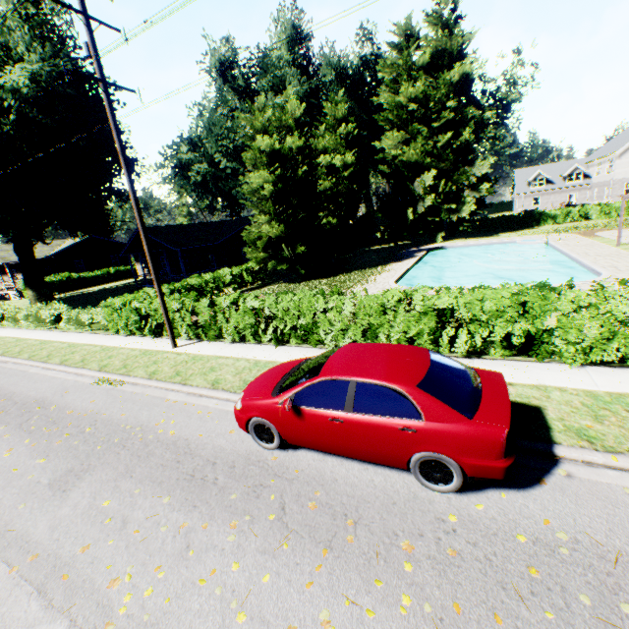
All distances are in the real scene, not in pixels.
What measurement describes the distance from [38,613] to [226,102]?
4724cm

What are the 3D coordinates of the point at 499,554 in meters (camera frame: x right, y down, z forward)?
(2.15, 2.79, 3.65)

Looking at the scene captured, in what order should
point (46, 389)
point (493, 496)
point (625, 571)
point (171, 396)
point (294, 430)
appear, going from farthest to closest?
point (46, 389) → point (171, 396) → point (294, 430) → point (493, 496) → point (625, 571)

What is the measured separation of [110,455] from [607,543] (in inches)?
316

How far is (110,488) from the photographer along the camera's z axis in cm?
549

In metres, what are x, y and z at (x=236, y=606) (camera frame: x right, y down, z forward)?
(-0.87, 3.24, 3.49)

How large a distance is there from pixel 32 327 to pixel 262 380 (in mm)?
19955

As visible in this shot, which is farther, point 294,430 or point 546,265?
point 546,265

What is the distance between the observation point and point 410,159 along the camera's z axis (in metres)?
35.4

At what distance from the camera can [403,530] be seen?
4086 mm

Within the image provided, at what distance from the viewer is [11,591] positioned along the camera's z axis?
399 centimetres

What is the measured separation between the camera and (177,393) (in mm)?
8703

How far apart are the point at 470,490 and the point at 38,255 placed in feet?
171

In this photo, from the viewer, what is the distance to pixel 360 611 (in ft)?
10.8

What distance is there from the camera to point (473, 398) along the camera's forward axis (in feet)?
14.9

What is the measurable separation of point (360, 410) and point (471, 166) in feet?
125

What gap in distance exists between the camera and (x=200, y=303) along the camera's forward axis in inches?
472

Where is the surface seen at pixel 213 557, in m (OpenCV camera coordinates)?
(-1.30, 3.14, 4.06)

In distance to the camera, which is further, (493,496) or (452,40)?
(452,40)

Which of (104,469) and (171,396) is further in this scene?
(171,396)

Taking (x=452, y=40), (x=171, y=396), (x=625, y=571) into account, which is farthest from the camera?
(x=452, y=40)

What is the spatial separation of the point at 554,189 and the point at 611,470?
65333mm

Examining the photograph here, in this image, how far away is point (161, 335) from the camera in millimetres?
14266
